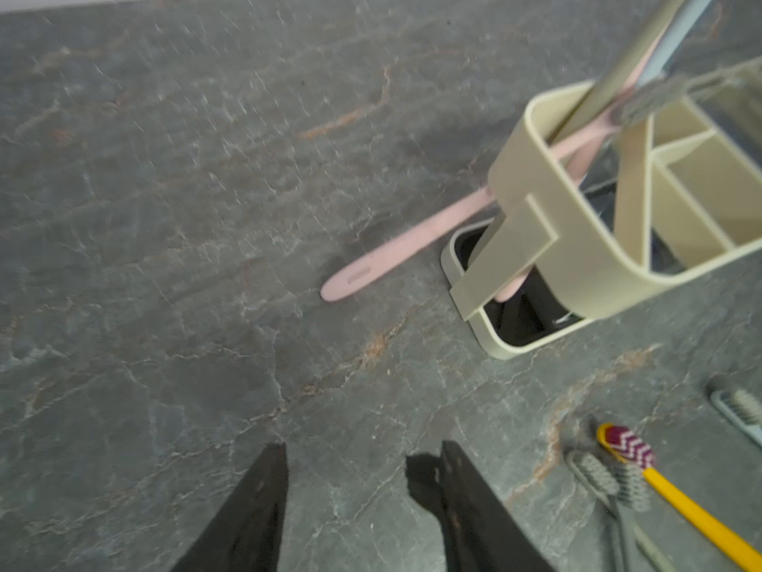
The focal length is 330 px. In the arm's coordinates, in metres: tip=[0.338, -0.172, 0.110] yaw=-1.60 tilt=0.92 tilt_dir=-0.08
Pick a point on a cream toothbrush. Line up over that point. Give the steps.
Cream toothbrush: pixel (738, 406)
Where the gripper would land: (345, 454)
Gap right in the picture: about 0.227 m
Gap up in the picture: about 0.021 m
Picture right, in the arm's axes = (cos(yaw), sin(yaw)) = (cos(-1.60), sin(-1.60)) = (-0.029, -1.000)
Picture up, in the arm's axes = (-sin(yaw), cos(yaw)) = (1.000, -0.029)
Move = gap right * picture right + gap up * picture up = 0.227 * (-0.029, -1.000) + 0.021 * (1.000, -0.029) = (0.014, -0.228) m
Goal = tip + move = (0.338, -0.172) + (0.014, -0.228) = (0.352, -0.400) m
Length of the move = sqrt(0.014^2 + (-0.228)^2) = 0.228 m
Lined up already (within 0.02 m)? 0.228 >= 0.02, so no
